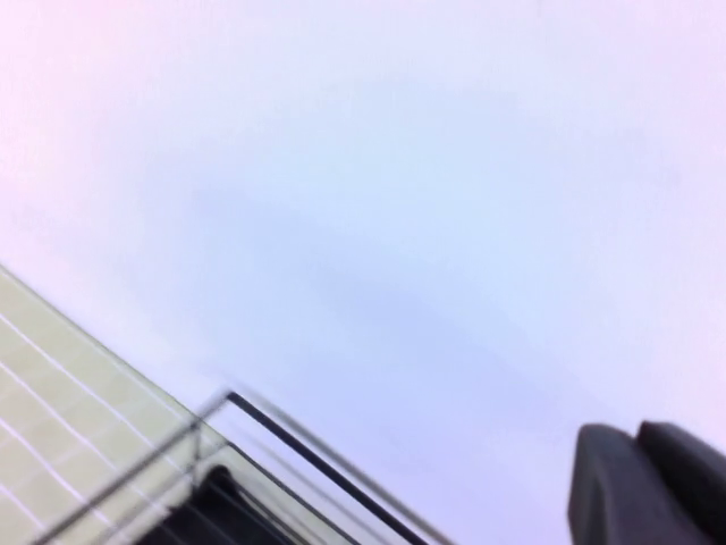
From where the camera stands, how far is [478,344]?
398mm

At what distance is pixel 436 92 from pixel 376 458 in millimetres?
301

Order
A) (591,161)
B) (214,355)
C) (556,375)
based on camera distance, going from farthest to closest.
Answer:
(214,355), (556,375), (591,161)

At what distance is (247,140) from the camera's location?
396mm

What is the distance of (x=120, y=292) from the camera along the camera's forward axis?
1.882 feet

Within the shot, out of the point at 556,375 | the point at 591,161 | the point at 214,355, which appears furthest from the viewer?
the point at 214,355

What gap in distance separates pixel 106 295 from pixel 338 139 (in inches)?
12.66

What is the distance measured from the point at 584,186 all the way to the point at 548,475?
0.215 metres

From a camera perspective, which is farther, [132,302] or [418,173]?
[132,302]

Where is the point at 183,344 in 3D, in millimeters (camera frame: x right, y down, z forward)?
(-141, 54, 568)

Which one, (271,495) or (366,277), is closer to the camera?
(366,277)

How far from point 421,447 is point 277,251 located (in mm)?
174

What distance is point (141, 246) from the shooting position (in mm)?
513

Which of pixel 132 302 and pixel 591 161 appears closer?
pixel 591 161

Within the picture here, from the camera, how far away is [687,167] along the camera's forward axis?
0.270 m

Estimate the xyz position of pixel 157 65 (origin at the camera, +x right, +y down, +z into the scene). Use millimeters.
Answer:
(-115, -126, 404)

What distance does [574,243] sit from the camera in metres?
0.322

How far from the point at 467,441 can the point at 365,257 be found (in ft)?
0.494

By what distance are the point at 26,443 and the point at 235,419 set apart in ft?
0.605

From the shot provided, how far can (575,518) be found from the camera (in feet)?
0.382

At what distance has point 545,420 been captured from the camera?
412mm

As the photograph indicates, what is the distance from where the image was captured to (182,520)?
1.898 feet

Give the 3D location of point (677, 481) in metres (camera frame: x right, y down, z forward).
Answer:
(0.046, 0.029, 0.098)
